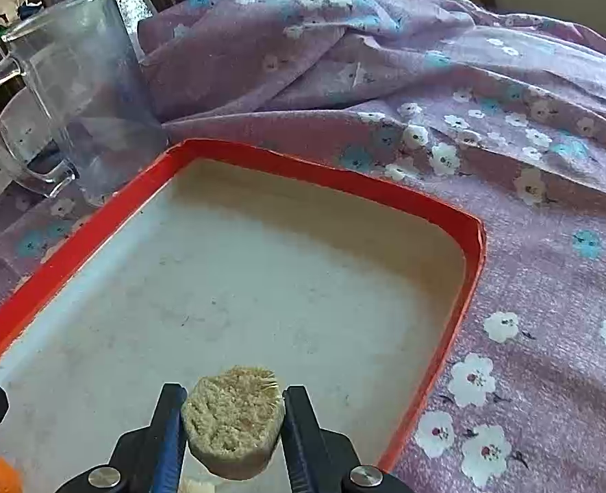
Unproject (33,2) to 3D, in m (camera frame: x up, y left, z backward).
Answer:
(0.760, 0.747, -0.907)

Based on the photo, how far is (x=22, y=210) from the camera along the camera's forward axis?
1.039ft

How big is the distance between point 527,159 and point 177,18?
1.076ft

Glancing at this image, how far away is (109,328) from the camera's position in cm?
21.2

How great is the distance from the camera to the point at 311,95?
1.103 feet

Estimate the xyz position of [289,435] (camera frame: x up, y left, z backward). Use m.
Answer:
(-0.046, 0.002, -0.096)

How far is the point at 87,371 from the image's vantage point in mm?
194

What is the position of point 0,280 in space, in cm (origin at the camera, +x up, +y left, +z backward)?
(-2.1, 21.9, -24.9)

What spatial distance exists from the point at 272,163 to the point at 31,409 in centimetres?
20.4

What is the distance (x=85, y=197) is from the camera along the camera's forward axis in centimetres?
30.0

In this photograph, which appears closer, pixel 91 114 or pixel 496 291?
pixel 496 291

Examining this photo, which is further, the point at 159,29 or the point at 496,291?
the point at 159,29

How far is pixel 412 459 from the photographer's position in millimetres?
155

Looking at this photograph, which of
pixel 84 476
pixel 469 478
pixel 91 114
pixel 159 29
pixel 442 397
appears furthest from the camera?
pixel 159 29

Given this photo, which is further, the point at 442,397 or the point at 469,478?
the point at 442,397

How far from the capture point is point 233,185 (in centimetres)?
27.5

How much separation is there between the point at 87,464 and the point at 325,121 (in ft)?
0.86

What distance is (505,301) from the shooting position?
0.20 m

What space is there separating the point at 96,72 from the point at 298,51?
175 millimetres

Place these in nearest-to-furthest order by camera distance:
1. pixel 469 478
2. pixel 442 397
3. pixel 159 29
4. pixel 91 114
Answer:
1. pixel 469 478
2. pixel 442 397
3. pixel 91 114
4. pixel 159 29

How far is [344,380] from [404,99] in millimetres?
261

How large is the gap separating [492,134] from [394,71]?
9.9 cm

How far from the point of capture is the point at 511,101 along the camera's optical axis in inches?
13.33
